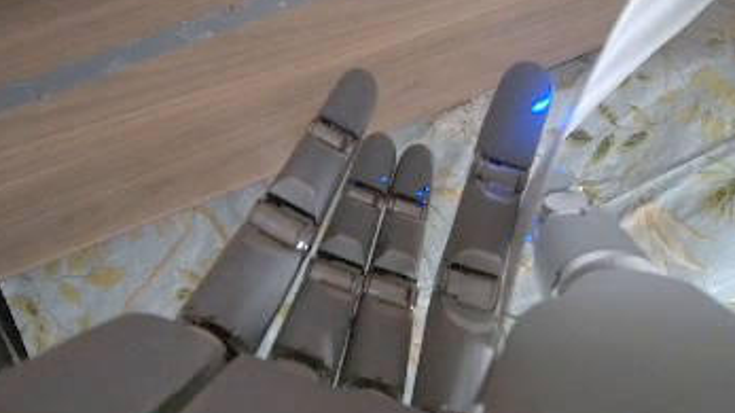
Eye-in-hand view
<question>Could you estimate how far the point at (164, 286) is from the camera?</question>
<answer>527 millimeters</answer>
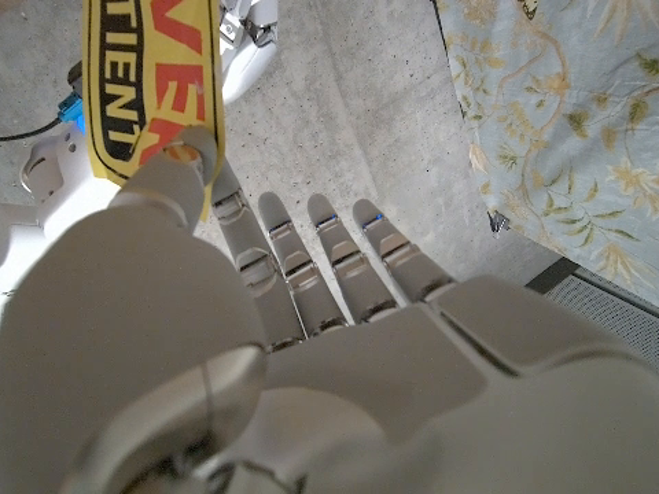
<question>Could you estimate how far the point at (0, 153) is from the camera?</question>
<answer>536 millimeters</answer>
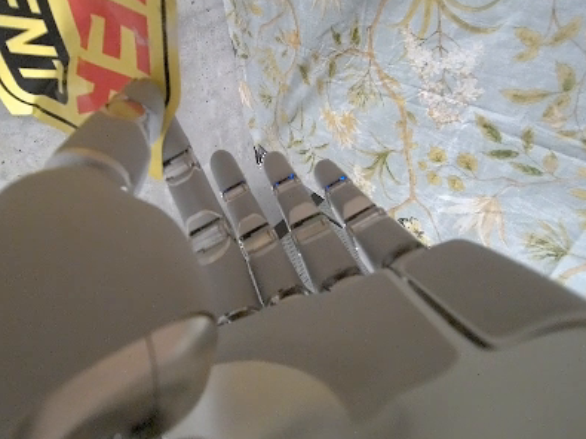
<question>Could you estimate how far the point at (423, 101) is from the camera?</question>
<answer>566 millimeters</answer>
